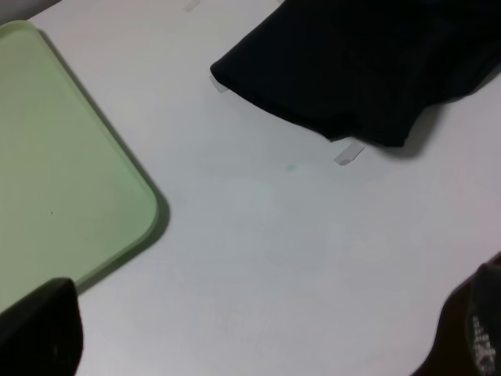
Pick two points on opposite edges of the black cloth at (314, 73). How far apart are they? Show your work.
Physical span: about 25.8 cm
Edge pixels: (212, 73), (488, 73)
Apparent span = 488 - 212 = 276 px
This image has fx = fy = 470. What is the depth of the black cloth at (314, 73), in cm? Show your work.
Distance from the camera = focal length * physical span / apparent span = 470 * 25.8 / 276 = 43.9 cm
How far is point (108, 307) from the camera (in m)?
0.39
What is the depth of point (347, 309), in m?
0.35
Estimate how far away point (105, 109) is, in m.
0.51
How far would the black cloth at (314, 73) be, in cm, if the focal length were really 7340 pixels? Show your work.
Distance from the camera = focal length * physical span / apparent span = 7340 * 25.8 / 276 = 686.1 cm
